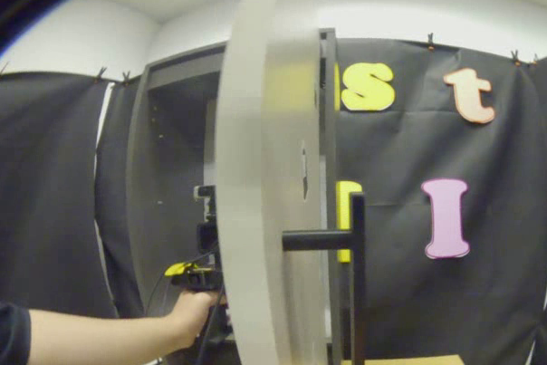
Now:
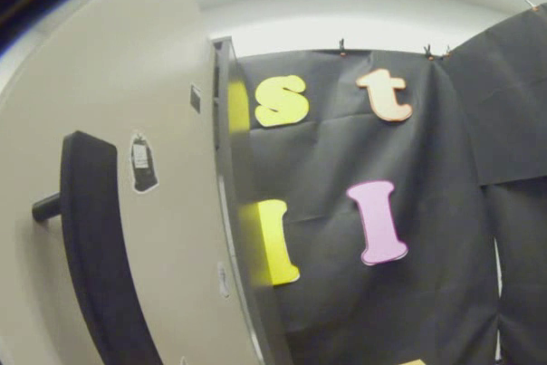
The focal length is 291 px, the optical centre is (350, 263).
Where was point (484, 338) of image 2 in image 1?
[519, 346]
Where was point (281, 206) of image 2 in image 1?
[356, 187]
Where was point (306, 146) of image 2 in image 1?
[388, 134]
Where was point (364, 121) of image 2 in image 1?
[447, 118]
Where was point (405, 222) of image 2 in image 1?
[471, 222]
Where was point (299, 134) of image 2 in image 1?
[382, 122]
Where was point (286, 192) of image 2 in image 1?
[364, 176]
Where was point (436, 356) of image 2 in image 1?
[472, 354]
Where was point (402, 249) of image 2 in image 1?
[464, 248]
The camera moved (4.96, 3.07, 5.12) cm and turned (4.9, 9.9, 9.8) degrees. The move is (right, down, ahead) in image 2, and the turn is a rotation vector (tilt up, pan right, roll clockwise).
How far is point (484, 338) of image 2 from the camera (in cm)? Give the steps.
In image 1: (519, 346)
Lens distortion: too large to triangulate
Depth by eye ≈ 115.6 cm
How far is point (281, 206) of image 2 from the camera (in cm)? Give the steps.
In image 1: (356, 187)
Lens distortion: too large to triangulate
Depth by eye ≈ 102.1 cm
